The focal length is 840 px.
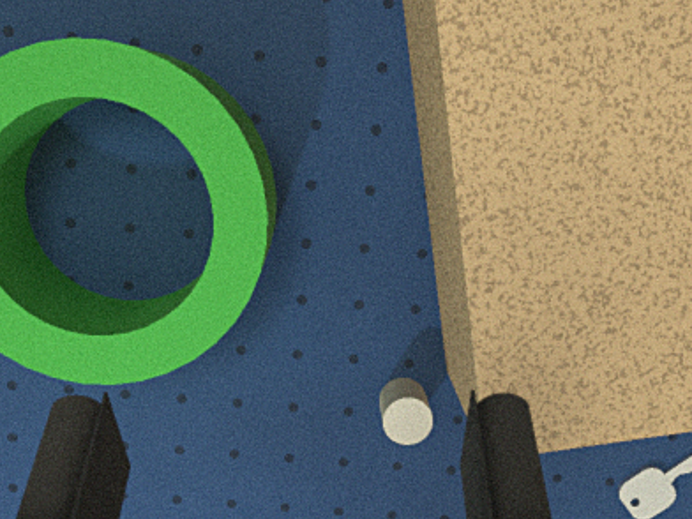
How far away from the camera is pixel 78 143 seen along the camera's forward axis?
308 mm

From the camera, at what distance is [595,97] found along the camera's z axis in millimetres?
225

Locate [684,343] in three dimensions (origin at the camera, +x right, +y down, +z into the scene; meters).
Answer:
(0.097, 0.024, 0.239)

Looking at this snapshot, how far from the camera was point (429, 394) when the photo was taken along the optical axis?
0.330 m

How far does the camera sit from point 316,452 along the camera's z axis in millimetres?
334

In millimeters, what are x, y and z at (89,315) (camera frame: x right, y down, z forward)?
(-90, 20, 293)

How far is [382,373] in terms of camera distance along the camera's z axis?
32.8 centimetres

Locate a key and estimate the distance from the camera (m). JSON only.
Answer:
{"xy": [657, 482], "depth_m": 0.337}

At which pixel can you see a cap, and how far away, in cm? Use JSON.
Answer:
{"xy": [405, 412], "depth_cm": 30.7}

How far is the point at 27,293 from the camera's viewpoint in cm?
28.2

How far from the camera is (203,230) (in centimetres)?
31.6

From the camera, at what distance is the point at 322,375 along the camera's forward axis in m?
0.328

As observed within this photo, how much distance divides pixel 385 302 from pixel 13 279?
0.134 metres

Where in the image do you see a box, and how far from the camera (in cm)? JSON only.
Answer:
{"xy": [666, 149], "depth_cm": 22.8}
